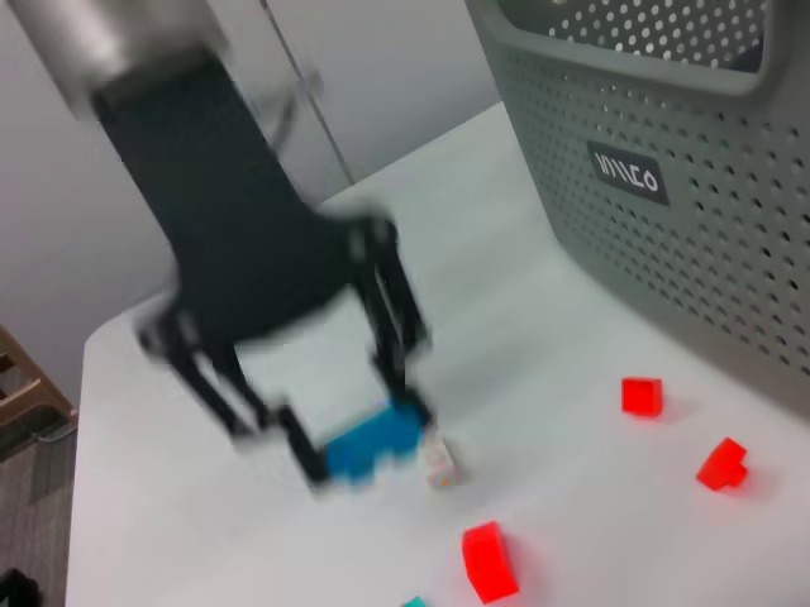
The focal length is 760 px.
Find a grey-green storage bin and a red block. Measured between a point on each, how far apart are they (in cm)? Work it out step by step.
Grey-green storage bin: at (667, 157), depth ≈ 29.2 cm
Red block: at (490, 576), depth ≈ 30.8 cm
Gap across the image ≈ 17.7 cm
Depth gap = 30.8 - 29.2 = 1.6 cm
Distance = √(gap across the image² + depth gap²) = √(17.7² + 1.6²) = 17.8 cm
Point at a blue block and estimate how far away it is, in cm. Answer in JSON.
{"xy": [392, 433], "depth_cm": 34.4}
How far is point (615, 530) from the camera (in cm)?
31.6
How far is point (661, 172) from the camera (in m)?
0.303
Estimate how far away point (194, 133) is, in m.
0.298
